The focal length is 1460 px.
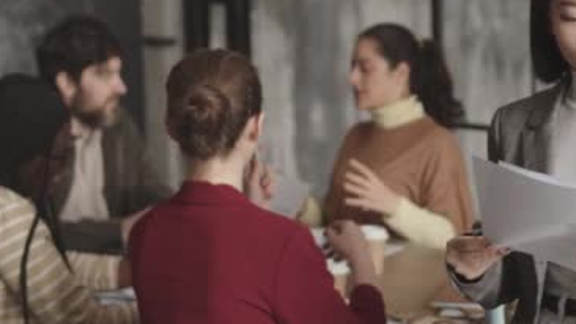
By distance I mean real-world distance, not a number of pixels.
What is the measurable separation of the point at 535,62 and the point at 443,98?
80.5 inches

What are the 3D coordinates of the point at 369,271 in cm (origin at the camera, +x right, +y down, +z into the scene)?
(15, 21, 277)

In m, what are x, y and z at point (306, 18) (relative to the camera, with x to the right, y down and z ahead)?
(0.08, -0.66, 6.66)

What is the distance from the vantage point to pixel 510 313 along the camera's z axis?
9.96 ft

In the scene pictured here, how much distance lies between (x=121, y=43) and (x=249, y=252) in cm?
407

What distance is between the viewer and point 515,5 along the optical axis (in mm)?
6121

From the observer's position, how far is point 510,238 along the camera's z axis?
219cm

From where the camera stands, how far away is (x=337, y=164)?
4509 millimetres

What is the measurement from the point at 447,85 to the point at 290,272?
81.9 inches

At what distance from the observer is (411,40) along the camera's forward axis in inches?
173

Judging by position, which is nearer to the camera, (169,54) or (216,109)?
(216,109)

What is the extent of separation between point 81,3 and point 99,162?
1.74 meters

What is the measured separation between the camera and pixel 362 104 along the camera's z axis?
4.44 m

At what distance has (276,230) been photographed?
2485 mm

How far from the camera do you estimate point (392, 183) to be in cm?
431

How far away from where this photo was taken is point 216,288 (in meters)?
2.48

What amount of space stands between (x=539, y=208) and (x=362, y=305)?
61 cm

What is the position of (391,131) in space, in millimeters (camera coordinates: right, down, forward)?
(314, -93, 4422)

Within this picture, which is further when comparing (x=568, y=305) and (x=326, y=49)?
(x=326, y=49)

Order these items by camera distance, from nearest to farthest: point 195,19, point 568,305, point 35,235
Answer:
point 568,305 < point 35,235 < point 195,19

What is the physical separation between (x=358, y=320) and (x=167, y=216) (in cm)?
38

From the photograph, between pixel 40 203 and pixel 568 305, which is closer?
pixel 568 305

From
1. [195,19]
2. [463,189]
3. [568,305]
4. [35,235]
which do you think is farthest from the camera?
[195,19]
